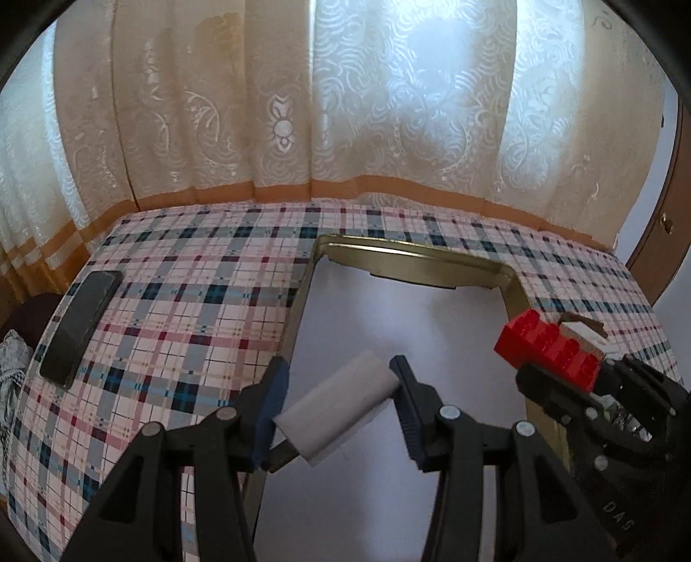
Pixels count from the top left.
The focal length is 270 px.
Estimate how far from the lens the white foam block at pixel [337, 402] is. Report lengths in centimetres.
8.9cm.
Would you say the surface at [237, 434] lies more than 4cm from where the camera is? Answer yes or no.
Yes.
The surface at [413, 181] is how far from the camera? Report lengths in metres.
0.363m.
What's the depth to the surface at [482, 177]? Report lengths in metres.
0.337m.
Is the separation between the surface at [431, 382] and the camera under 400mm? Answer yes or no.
Yes.
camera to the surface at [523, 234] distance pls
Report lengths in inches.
14.5in.
